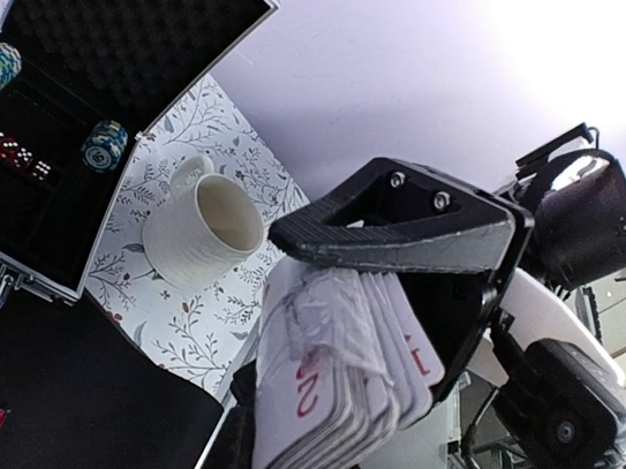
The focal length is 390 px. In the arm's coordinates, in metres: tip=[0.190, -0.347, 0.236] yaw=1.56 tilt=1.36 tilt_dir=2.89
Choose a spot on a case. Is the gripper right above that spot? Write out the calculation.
Case: pixel (114, 32)
Spot straight below the gripper: (35, 461)
Error right in the image ≈ -0.114 m, ignoring height (the point only appears right of the landing spot because of the viewpoint)
Error up in the image ≈ 0.321 m
Image right, in the arm's axes = (cos(yaw), sin(yaw)) = (cos(1.56), sin(1.56)) = (0.011, 1.000)
Image up, in the arm's axes = (-sin(yaw), cos(yaw)) = (-1.000, 0.011)
Move = error right · image right + error up · image up = -0.114 · (0.011, 1.000) + 0.321 · (-1.000, 0.011) = (-0.322, -0.110) m
Target = tip + move = (0.190, -0.347) + (-0.322, -0.110) = (-0.132, -0.457) m
Distance to move = √((-0.322)² + (-0.110)²) = 0.340 m
Lined up (within 0.02 m)? 0.340 ≥ 0.02, so no
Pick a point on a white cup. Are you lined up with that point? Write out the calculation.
White cup: pixel (206, 229)
Spot straight below the gripper: (35, 461)
Error right in the image ≈ 0.057 m
Error up in the image ≈ 0.208 m
Image right, in the arm's axes = (cos(yaw), sin(yaw)) = (cos(1.56), sin(1.56)) = (0.011, 1.000)
Image up, in the arm's axes = (-sin(yaw), cos(yaw)) = (-1.000, 0.011)
Move = error right · image right + error up · image up = 0.057 · (0.011, 1.000) + 0.208 · (-1.000, 0.011) = (-0.207, 0.059) m
Target = tip + move = (0.190, -0.347) + (-0.207, 0.059) = (-0.017, -0.288) m
Distance to move = √((-0.207)² + 0.059²) = 0.215 m
Lined up (within 0.02 m)? 0.215 ≥ 0.02, so no
